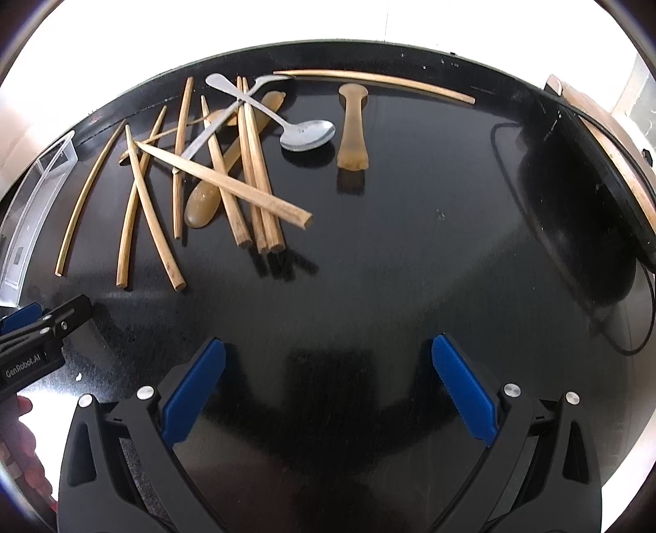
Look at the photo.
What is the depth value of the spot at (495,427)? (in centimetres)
5.3 centimetres.
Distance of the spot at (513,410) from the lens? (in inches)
2.2 inches.
